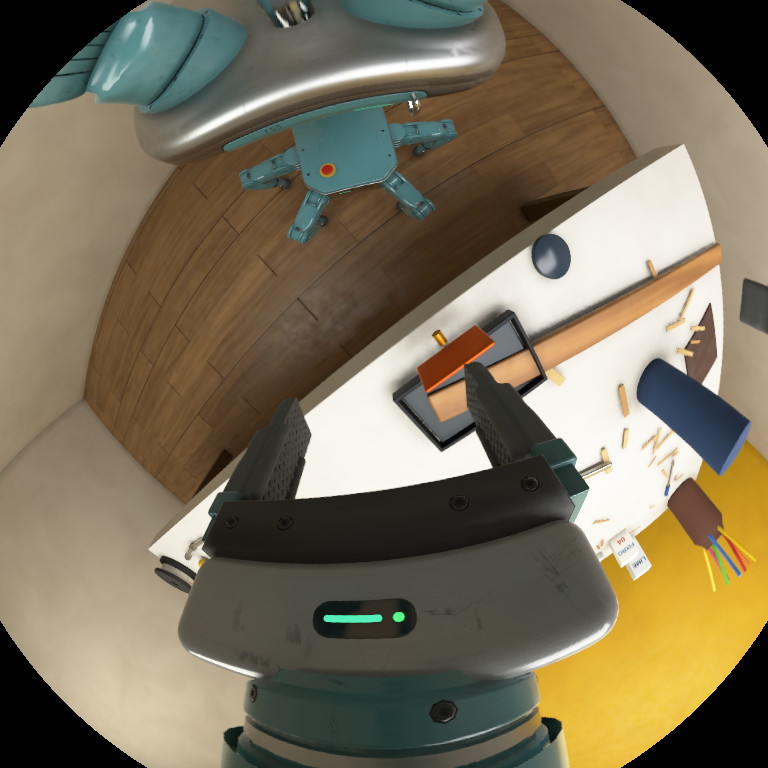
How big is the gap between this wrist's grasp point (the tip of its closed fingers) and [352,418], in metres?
0.261

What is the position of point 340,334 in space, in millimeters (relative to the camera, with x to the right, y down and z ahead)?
(-180, -205, 1103)

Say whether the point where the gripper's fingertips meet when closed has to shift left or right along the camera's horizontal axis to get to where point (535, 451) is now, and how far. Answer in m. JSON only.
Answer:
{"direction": "right", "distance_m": 0.048}

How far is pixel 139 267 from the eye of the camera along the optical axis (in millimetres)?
897

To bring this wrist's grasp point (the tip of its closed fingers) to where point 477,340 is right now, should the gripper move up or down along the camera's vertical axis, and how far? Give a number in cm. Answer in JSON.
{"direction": "up", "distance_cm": 5.7}

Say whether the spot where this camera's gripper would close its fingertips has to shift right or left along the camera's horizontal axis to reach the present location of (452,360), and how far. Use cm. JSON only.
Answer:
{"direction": "right", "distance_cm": 7.4}

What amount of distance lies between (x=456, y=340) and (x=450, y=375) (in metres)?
0.056

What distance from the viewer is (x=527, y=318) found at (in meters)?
0.338

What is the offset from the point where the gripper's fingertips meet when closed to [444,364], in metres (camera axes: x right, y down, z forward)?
(0.066, -0.031, 0.135)

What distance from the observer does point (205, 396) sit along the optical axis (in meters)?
1.227

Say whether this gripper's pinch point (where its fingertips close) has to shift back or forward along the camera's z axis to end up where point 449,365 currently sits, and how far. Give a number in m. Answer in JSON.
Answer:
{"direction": "forward", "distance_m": 0.128}

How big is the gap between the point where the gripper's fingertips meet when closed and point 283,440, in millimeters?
60

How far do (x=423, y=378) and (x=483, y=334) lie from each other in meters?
0.082

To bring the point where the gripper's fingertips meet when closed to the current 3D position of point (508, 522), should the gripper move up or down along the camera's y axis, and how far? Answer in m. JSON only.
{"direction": "down", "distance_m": 0.019}

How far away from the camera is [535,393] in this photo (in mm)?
392

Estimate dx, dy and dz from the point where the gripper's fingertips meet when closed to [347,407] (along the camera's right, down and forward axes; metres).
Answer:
(-0.053, 0.024, 0.244)

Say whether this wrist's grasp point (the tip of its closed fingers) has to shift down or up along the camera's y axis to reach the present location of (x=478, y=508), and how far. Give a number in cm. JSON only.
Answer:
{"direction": "down", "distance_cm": 1.7}

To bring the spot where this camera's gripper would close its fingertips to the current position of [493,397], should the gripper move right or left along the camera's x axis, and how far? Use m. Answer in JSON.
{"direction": "right", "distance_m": 0.047}

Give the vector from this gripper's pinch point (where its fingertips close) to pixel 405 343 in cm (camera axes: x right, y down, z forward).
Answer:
(2.9, -6.4, 20.2)

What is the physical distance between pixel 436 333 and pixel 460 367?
0.195ft
